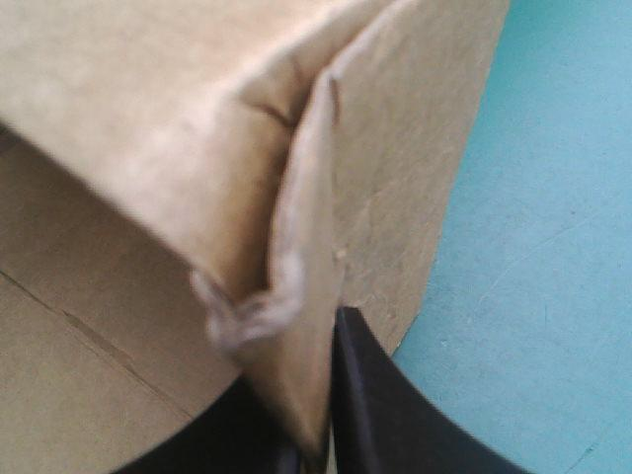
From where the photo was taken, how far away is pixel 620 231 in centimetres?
23.0

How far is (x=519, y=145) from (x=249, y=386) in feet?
0.72

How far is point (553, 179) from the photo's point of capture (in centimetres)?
24.6

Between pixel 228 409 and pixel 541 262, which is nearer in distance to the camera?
pixel 228 409

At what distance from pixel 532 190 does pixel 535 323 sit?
0.07 meters

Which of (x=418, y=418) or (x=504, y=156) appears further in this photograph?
(x=504, y=156)

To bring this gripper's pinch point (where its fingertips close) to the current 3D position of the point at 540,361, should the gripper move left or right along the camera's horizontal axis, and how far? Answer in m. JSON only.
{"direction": "right", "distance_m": 0.096}

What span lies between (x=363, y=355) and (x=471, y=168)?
183mm

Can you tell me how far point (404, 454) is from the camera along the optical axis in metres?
0.06

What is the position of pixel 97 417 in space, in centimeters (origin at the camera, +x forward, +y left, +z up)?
(22.4, 9.9, -9.3)

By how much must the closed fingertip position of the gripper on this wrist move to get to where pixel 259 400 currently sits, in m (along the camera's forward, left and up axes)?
(-0.045, 0.010, 0.003)

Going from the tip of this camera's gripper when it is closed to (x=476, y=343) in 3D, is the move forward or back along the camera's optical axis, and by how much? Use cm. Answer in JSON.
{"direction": "forward", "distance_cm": 9.7}

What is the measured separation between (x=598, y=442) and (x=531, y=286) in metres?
0.07

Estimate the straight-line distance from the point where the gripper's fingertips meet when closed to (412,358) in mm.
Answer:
111

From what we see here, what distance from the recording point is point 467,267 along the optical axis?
233mm

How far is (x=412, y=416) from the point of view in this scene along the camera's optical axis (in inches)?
2.92

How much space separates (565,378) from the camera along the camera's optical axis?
0.21 meters

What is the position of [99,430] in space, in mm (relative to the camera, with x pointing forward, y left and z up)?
(222, 97, -98)

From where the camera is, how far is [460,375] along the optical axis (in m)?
0.21

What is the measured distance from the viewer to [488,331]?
22.0 cm

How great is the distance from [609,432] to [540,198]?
0.10 metres

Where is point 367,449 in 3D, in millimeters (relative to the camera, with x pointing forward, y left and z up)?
(64, -7, -31)

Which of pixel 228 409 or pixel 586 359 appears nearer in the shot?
pixel 228 409

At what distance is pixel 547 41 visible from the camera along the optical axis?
280 mm

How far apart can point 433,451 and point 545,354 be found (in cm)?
17.4
